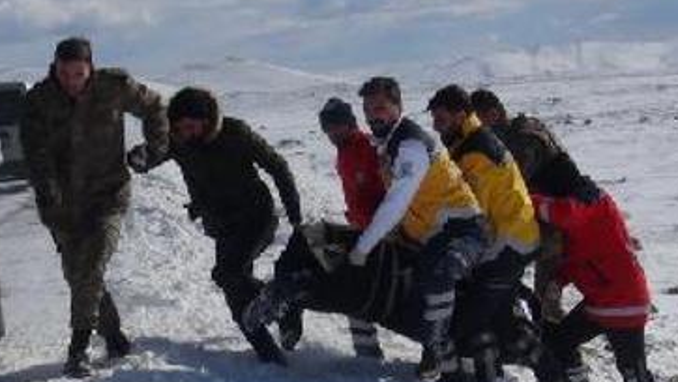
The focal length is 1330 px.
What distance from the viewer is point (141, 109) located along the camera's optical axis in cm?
736

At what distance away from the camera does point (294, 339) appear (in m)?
7.89

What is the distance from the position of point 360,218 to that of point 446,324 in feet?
2.90

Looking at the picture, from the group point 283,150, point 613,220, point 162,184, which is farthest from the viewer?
point 283,150

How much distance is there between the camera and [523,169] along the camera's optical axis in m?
7.83

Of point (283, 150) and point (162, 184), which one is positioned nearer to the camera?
point (162, 184)

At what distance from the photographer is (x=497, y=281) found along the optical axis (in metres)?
7.08

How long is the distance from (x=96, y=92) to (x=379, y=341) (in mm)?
2490

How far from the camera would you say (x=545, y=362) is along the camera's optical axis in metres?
7.21

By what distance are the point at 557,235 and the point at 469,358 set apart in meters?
0.87

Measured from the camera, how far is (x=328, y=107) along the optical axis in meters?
7.39

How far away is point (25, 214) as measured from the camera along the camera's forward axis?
17.7 meters

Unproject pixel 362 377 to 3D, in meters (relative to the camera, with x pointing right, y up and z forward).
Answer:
(0.13, -1.03, 7.43)

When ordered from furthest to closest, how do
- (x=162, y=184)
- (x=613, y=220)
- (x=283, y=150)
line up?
(x=283, y=150) > (x=162, y=184) > (x=613, y=220)

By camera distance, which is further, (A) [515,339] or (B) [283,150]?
(B) [283,150]

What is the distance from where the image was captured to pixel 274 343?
297 inches

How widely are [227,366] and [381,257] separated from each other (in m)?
1.05

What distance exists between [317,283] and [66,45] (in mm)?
1895

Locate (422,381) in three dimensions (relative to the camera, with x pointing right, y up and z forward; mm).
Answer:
(454, -1045, 7384)

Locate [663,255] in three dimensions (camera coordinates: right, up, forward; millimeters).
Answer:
(4178, -831, 17589)

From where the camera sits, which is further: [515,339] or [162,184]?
[162,184]

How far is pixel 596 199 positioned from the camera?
270 inches

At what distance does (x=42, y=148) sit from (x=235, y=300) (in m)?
1.41
